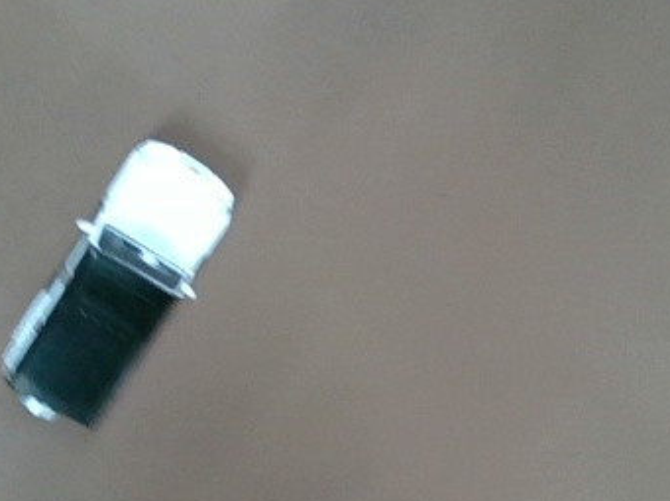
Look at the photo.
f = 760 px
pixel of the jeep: (118, 281)
